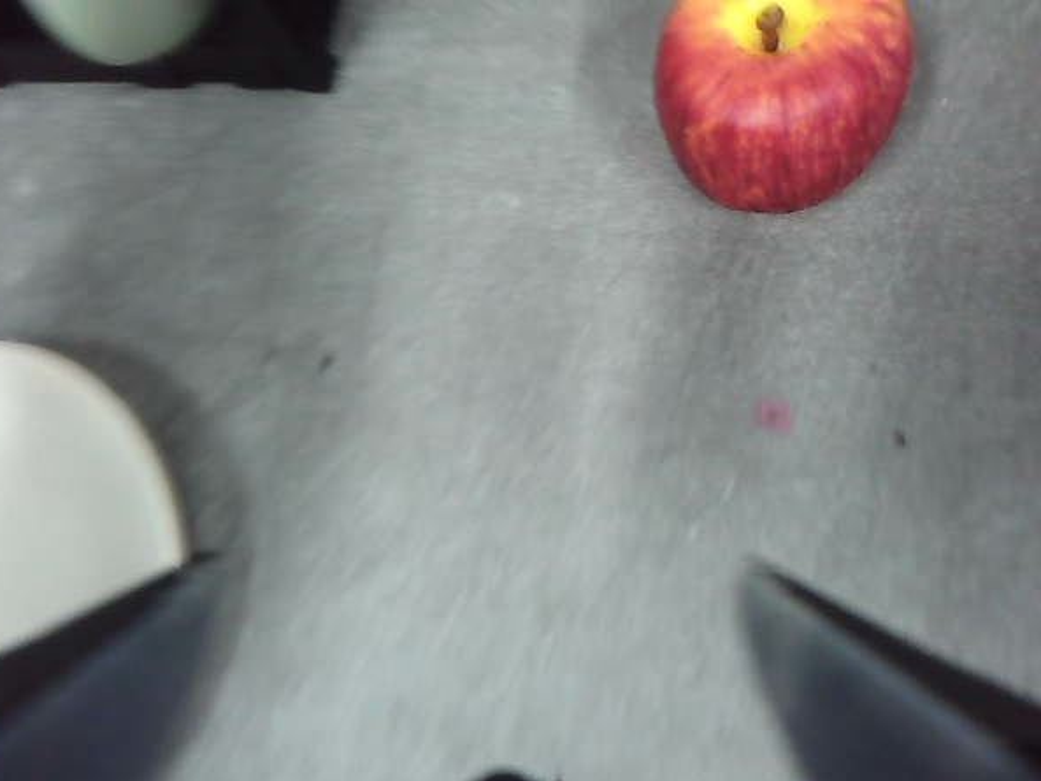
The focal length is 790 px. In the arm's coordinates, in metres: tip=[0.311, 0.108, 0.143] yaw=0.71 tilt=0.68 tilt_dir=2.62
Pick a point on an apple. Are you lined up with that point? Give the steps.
Apple: pixel (780, 95)
Going straight down, the gripper lands at: (593, 601)
Gap right in the image ~ 0.061 m
Gap up in the image ~ 0.137 m
Image right, in the arm's axes = (cos(yaw), sin(yaw)) = (cos(0.71), sin(0.71)) = (0.758, 0.652)
Image up, in the arm's axes = (-sin(yaw), cos(yaw)) = (-0.652, 0.758)
Move = gap right * image right + gap up * image up = 0.061 * (0.758, 0.652) + 0.137 * (-0.652, 0.758) = (-0.043, 0.144) m
New position = tip + move = (0.311, 0.108) + (-0.043, 0.144) = (0.268, 0.252) m
Length of the move = sqrt((-0.043)**2 + 0.144**2) = 0.150 m
Lined up (within 0.02 m)? 0.150 >= 0.02, so no
